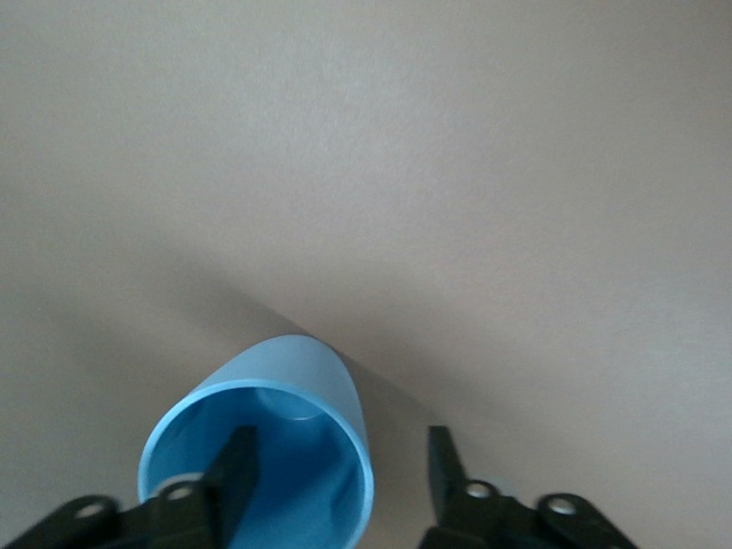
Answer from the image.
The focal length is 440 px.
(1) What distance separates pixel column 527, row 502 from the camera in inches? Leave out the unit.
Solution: 9.8
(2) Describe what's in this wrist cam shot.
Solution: Two black gripper fingers are at the bottom edge, with the left one over the open mouth of a blue cup on a plain greyish surface.
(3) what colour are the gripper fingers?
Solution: Black
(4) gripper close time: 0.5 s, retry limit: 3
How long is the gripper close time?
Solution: The gripper close time is 0.5 s.
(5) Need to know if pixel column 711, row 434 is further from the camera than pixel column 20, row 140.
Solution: yep
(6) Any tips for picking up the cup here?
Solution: Get one finger inside the open rim and one outside, then close gently on the wall.
